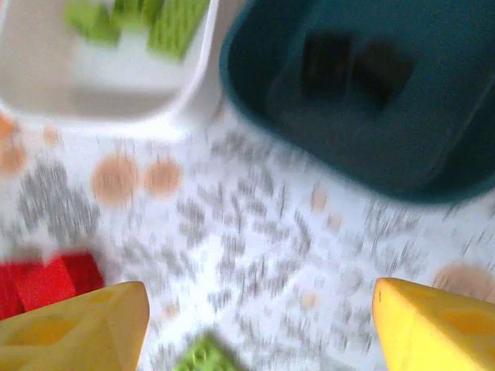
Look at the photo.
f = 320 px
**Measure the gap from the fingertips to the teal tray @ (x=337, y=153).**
15.0 cm

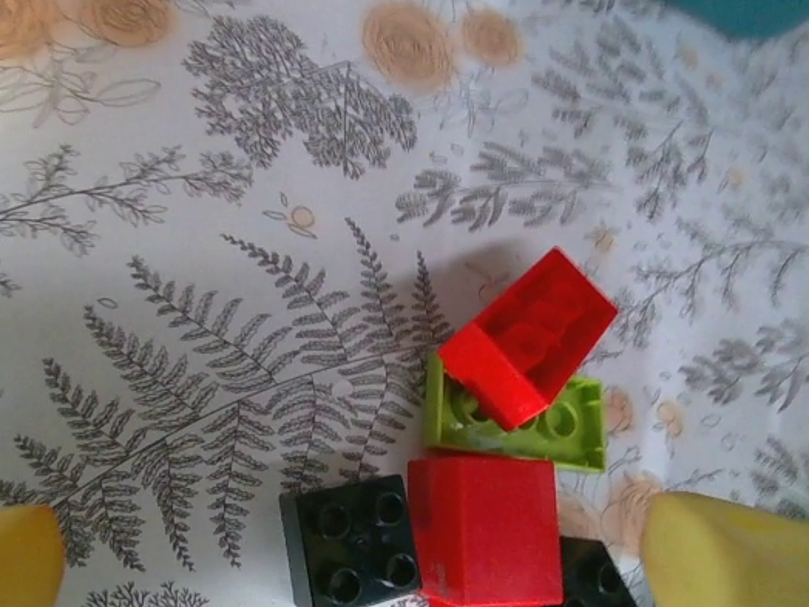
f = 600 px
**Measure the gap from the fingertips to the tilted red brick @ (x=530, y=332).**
10.6 cm

